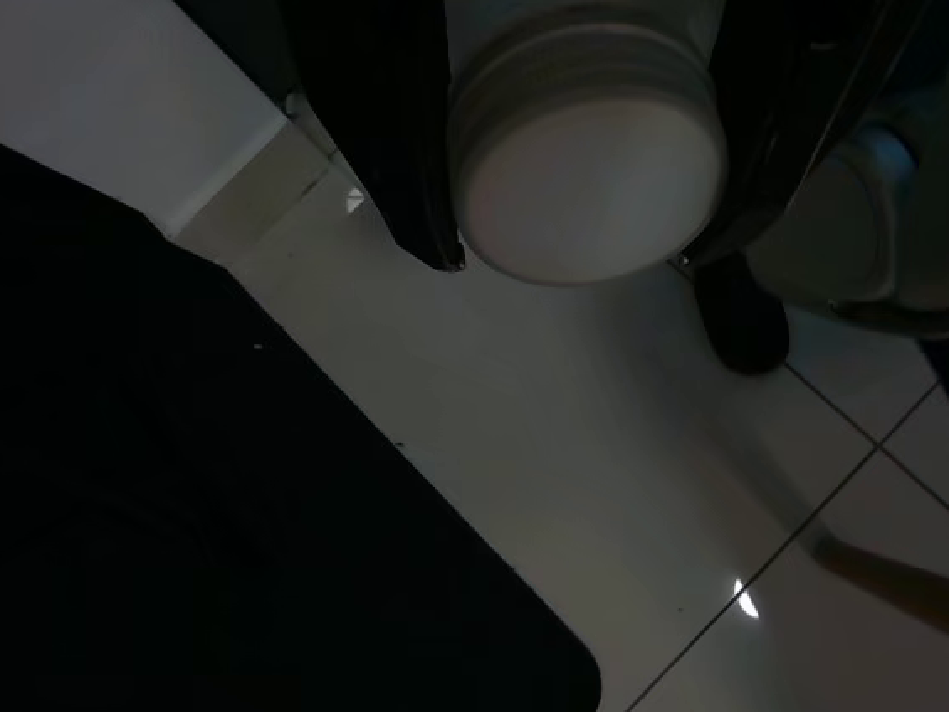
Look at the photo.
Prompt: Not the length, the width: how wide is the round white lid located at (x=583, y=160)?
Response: The real-world width of the round white lid located at (x=583, y=160) is close to 1.2 inches.

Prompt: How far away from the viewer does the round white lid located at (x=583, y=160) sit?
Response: In this image, the depth of the round white lid located at (x=583, y=160) is roughly 2.8 inches.

